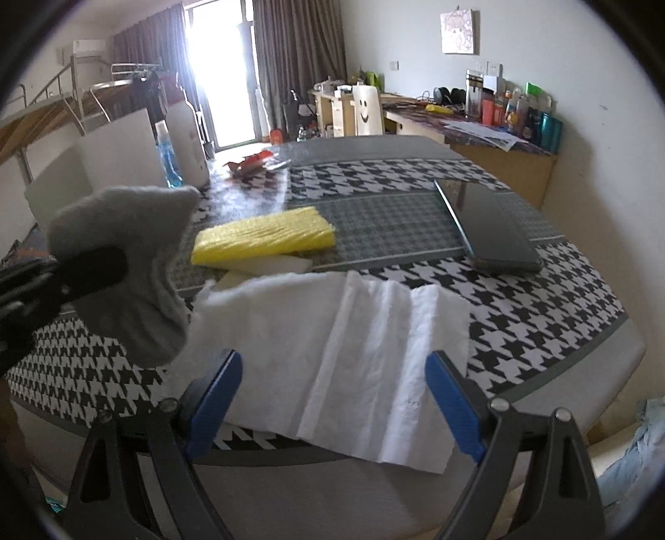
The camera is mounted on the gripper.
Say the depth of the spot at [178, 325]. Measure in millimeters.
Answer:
119 millimeters
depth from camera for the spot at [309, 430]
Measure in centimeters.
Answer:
11.1 centimeters
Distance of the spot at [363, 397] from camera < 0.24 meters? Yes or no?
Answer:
yes
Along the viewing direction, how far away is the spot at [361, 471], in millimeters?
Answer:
97 millimeters
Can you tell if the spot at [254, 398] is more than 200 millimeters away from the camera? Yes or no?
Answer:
no
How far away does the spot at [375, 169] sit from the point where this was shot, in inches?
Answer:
13.2 inches
